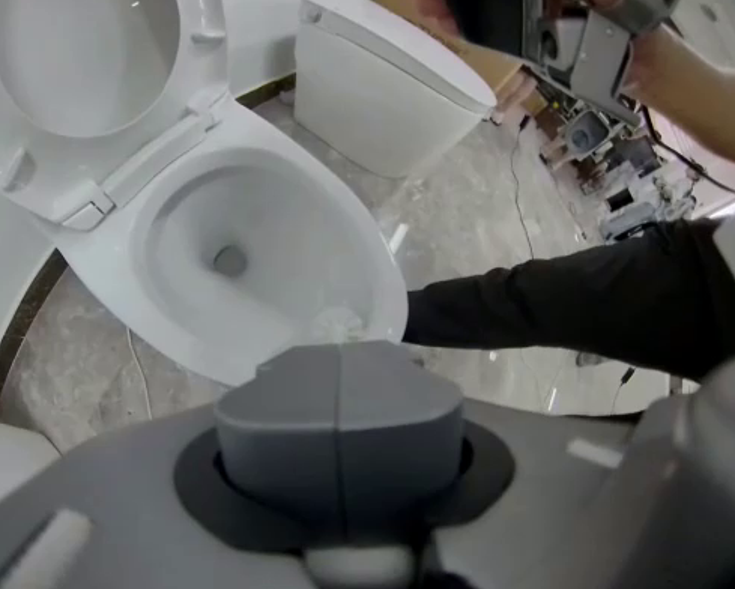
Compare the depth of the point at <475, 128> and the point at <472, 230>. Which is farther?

The point at <475, 128>.

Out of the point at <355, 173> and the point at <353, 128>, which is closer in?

The point at <353, 128>.

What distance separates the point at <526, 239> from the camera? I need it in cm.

124.9 centimeters.

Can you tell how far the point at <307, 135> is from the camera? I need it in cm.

80.5 centimeters.

